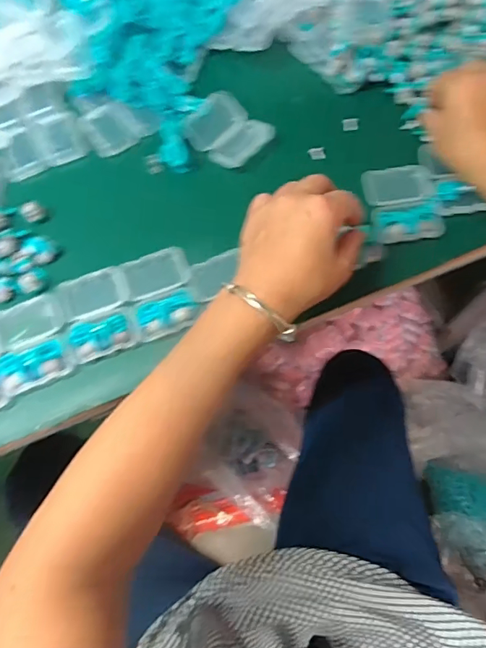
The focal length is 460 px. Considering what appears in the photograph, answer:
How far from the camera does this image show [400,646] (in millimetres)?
287

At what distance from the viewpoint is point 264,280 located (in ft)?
0.99

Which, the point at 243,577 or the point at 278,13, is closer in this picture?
the point at 243,577

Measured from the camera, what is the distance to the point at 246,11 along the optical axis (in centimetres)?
47.3

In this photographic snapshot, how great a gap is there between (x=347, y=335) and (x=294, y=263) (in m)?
0.72

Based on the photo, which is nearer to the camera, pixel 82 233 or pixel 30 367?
pixel 30 367

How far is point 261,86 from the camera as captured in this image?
48.1cm

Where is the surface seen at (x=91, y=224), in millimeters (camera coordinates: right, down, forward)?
(-142, -93, 446)

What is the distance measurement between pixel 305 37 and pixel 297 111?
0.289 ft

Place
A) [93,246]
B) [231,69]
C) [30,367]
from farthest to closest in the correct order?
[231,69] > [93,246] > [30,367]

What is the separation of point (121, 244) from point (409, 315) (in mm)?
776

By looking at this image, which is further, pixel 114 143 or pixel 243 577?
pixel 114 143

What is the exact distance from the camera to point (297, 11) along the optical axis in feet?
1.56

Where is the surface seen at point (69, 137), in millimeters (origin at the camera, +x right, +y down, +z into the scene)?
(-172, -185, 476)

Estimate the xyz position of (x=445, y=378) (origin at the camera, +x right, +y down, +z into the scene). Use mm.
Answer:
(478, 129, 1054)

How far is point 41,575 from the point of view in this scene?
0.742 feet

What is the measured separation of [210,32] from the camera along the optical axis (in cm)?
48.5

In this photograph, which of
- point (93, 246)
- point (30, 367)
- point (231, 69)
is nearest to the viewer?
point (30, 367)

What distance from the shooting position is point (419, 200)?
0.42 meters

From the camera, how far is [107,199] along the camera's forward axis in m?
0.45

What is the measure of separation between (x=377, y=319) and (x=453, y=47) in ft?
2.07

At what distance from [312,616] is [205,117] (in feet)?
1.50

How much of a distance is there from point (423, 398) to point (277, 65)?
787 mm
